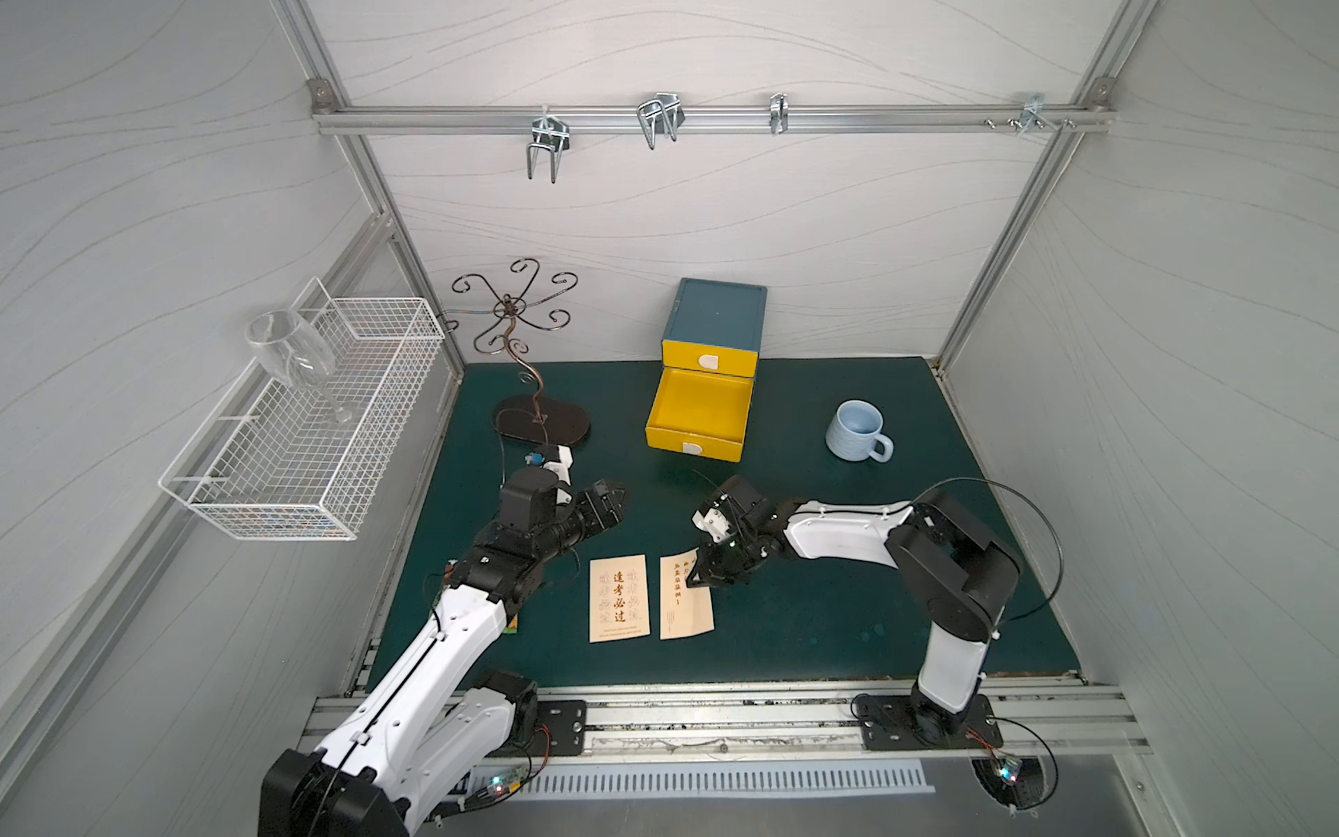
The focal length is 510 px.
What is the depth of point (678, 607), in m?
0.865
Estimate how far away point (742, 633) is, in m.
0.843
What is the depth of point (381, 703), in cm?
43.8
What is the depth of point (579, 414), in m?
1.121
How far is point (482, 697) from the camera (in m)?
0.635
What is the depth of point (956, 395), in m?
1.254
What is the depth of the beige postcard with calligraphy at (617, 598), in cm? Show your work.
Physical span ≈ 9.8 cm
Opposite edges: (588, 601), (646, 596)
Span in the image = √((646 − 588)² + (601 − 596)²) = 58 px
Distance from the camera = focal length × physical span / span in the image = 510 × 9.8 / 58 = 86.2 cm
